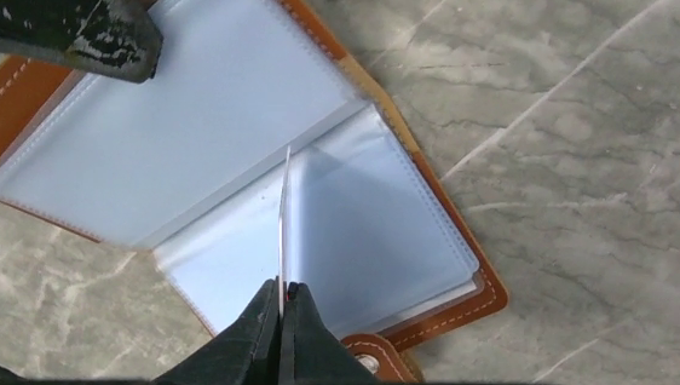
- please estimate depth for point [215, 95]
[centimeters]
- Around 13.8 centimeters.
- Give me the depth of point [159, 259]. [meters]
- Looks like 0.184 meters.
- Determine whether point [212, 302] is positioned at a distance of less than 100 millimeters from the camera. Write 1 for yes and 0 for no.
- 0
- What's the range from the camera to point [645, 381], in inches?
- Maybe 7.1 inches.
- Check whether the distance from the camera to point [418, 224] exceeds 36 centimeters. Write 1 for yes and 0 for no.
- 0
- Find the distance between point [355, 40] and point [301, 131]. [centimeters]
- Around 3.2 centimeters.
